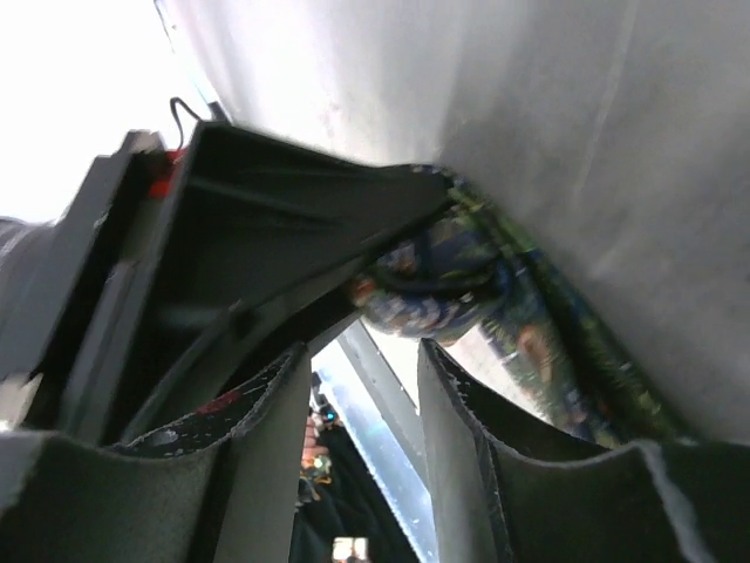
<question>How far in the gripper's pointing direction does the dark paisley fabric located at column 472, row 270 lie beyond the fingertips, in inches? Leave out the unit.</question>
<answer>0.4</answer>
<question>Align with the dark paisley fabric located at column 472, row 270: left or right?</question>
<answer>right</answer>
